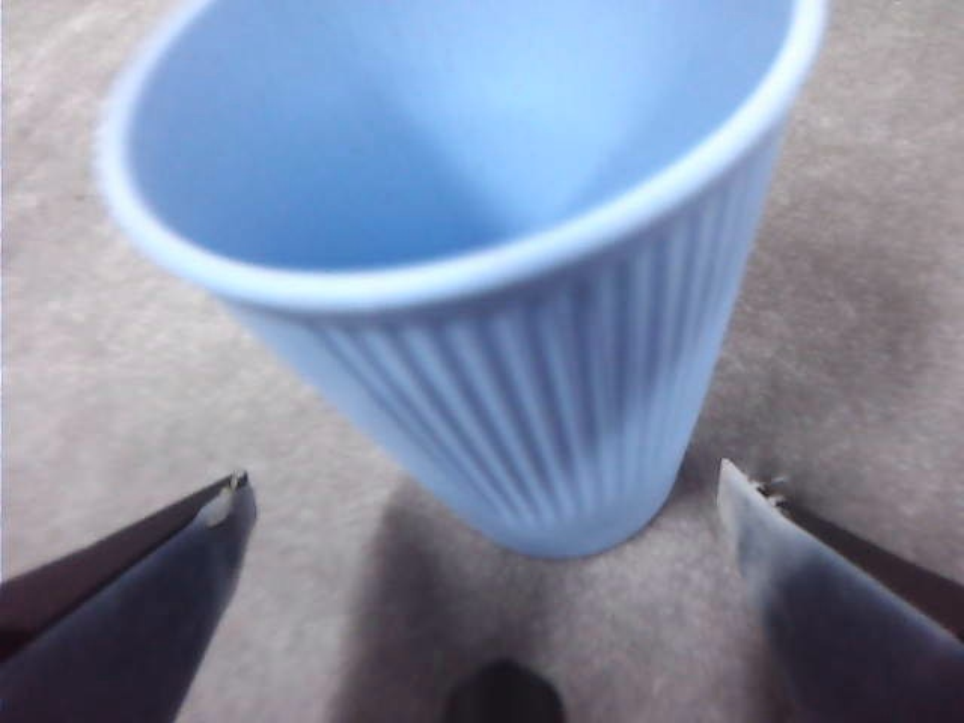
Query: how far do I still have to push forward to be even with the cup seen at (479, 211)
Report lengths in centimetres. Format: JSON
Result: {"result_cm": 2.6}
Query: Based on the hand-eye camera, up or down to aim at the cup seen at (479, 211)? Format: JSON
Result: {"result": "up"}
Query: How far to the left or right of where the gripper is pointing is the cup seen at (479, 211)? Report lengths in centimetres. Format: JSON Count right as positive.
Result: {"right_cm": -0.3}
